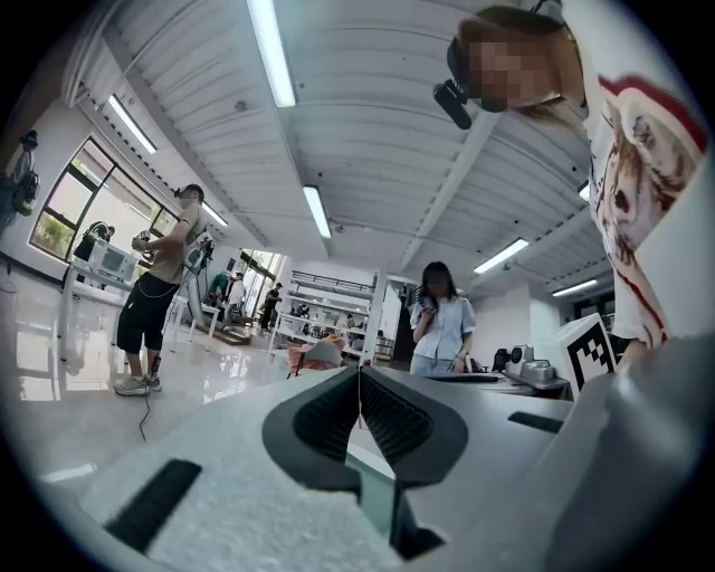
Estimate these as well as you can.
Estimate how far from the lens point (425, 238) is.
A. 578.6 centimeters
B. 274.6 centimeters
B
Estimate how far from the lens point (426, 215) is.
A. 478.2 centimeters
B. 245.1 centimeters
B
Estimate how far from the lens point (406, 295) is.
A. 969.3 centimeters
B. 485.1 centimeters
B
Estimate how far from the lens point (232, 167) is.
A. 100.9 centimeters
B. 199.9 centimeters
B
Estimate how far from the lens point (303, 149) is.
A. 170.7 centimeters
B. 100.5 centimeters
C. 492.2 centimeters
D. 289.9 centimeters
A
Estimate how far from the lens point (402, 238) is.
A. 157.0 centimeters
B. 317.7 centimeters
B
